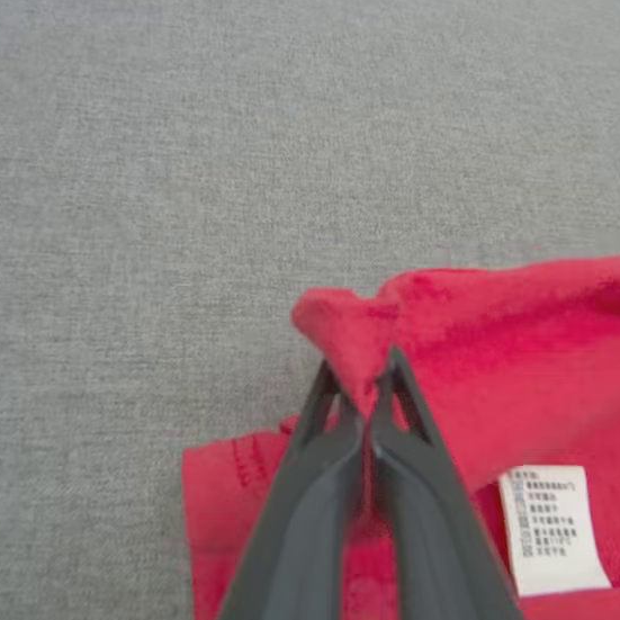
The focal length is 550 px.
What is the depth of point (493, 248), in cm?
20.3
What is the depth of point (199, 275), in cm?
16.9
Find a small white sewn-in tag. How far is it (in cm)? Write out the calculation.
Pixel: (541, 490)
Endpoints: (545, 466), (562, 591)
Size in pixels = sqrt((562 - 545)^2 + (591 - 466)^2) = 126 px
True size ≈ 3.2 cm
Distance from the camera = focal length * true size / size in pixels = 550 * 3.2 / 126 = 14.0 cm
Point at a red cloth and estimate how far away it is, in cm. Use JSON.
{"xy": [566, 352], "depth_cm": 16.9}
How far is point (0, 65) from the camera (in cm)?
19.4
